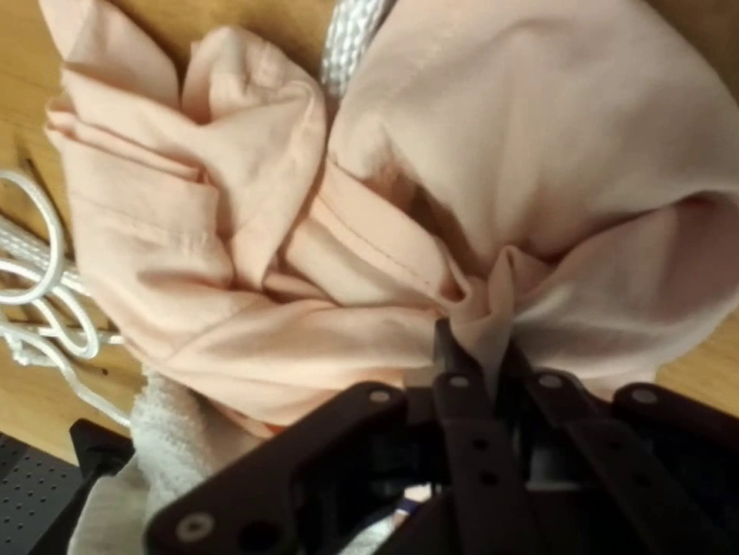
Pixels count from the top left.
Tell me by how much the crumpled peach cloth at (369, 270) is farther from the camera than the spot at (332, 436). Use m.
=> 0.072m
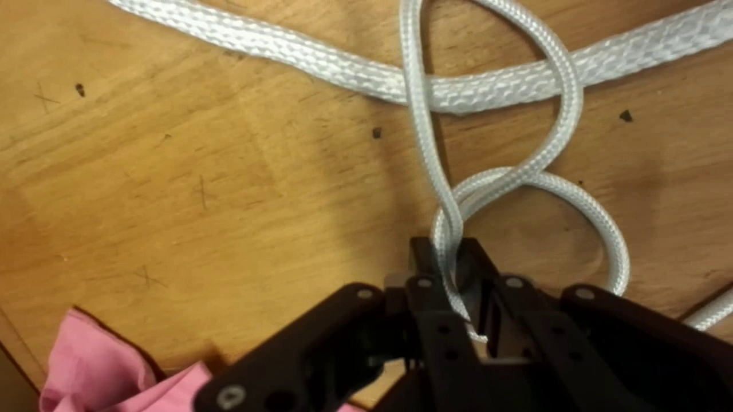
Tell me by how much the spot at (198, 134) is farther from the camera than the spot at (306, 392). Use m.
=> 0.108m
